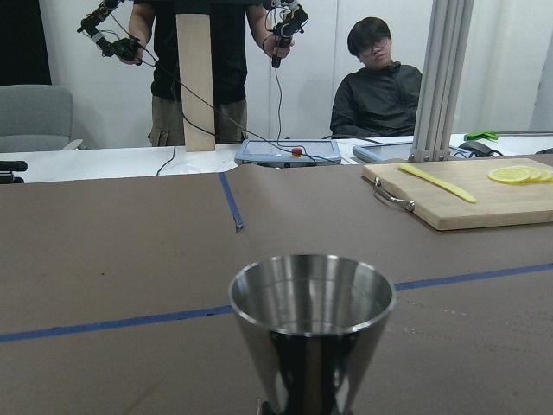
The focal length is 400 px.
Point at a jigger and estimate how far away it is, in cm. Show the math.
Location: (320, 367)
Edges: (243, 334), (380, 334)
Size in the image = 380 − 243 = 137 px
Physical size ≈ 6.5 cm
Distance from the camera = focal length × physical size / size in the image = 400 × 6.5 / 137 = 19.0 cm
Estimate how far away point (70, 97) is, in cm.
203.1
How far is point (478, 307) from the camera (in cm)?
34.1
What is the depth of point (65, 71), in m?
2.263
